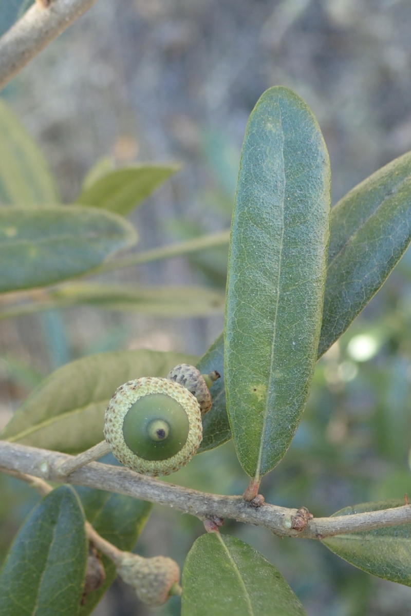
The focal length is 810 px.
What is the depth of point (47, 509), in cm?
12.4
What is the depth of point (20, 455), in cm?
12.2
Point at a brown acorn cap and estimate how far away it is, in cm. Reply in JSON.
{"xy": [150, 576], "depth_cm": 12.7}
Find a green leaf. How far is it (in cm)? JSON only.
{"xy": [274, 275], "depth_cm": 11.6}
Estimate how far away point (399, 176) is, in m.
0.122
